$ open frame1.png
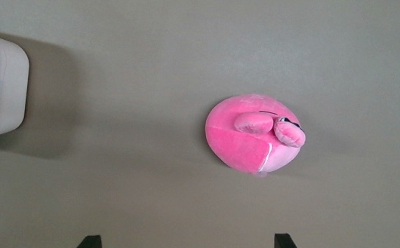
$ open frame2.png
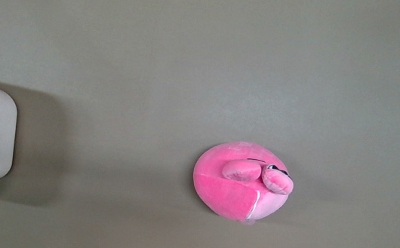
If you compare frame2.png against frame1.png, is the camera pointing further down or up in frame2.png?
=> up
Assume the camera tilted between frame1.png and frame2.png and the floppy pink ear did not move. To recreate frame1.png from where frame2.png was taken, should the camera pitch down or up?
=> down
